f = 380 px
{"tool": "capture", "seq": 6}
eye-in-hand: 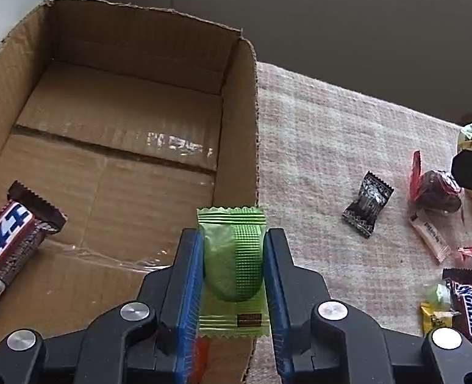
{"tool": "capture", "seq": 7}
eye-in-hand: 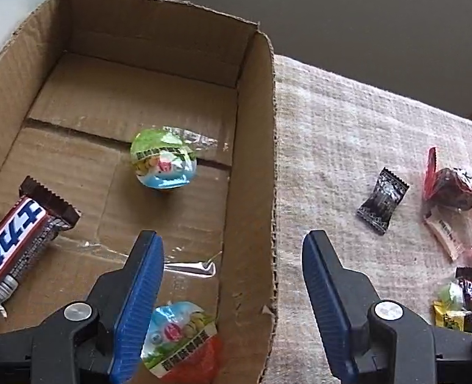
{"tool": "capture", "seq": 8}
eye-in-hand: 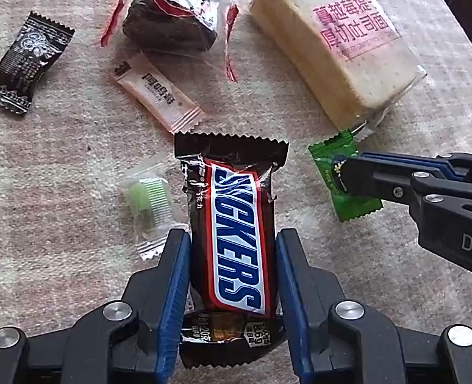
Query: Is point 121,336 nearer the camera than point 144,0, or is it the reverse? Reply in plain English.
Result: Point 121,336.
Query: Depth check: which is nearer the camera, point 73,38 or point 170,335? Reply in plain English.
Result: Point 170,335 is nearer.
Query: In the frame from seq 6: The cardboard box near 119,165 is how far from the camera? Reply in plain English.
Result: The cardboard box near 119,165 sits about 24.4 cm away.
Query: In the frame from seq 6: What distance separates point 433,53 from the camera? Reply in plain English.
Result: It's 72.7 cm away.
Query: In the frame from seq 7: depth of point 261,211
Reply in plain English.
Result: Roughly 19.2 cm.
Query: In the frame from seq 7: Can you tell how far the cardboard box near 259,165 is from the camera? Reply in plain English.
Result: The camera is 21.3 cm from the cardboard box near 259,165.
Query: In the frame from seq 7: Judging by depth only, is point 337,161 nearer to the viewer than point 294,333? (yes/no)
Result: no
